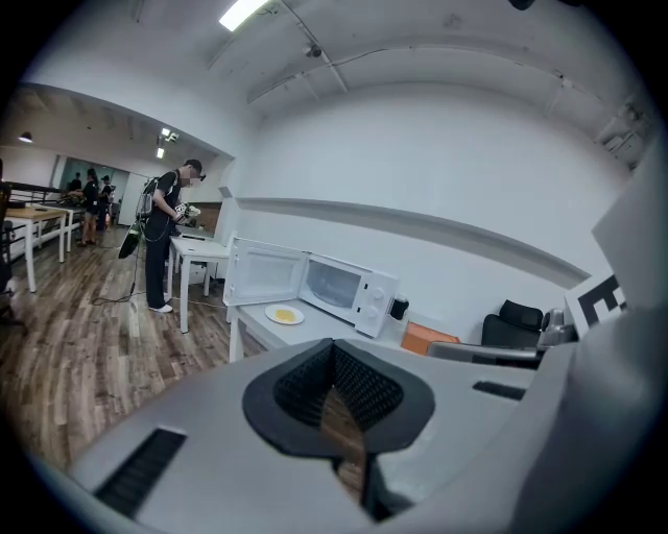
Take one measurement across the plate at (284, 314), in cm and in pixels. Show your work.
Real span ≈ 15.4 cm
Edge pixels: (265, 314), (304, 314)
Span in the image = 304 - 265 = 39 px
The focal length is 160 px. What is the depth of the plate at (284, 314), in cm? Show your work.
Depth = focal length * real span / span in the image = 160 * 15.4 / 39 = 63.2 cm
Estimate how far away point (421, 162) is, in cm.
104.9
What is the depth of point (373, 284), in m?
0.591
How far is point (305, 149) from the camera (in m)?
1.612
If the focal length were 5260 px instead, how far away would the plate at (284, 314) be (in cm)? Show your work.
Depth = focal length * real span / span in the image = 5260 * 15.4 / 39 = 2077.0 cm
